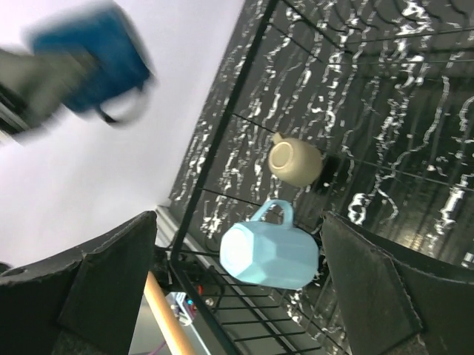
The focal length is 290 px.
Q1. If a point cloud filter discards everything nearer than a cutoff distance, which of the beige mug at 295,162 or the dark navy mug at 102,31 could survive while the other is cut?
(a) the beige mug
(b) the dark navy mug
A1. a

Q2. If something struck the dark navy mug at 102,31 on its left as seen in the photo, would the dark navy mug at 102,31 move toward the middle or the edge of the frame?
(a) the edge
(b) the middle
A2. b

Q3. If the only one of the beige mug at 295,162 and the dark navy mug at 102,31 left unmoved is the one nearest the lens, is the beige mug at 295,162 left unmoved?
(a) yes
(b) no
A3. b

Q4. Cutting a strip off one side of this photo to lose the dark navy mug at 102,31 but keep the light blue mug at 262,253, which side should I cut, left or right?
(a) left
(b) right
A4. a

Q5. If a gradient fades the image to black at its bottom edge, which of the beige mug at 295,162 or the dark navy mug at 102,31 would be dimmed more?
(a) the dark navy mug
(b) the beige mug
A5. b

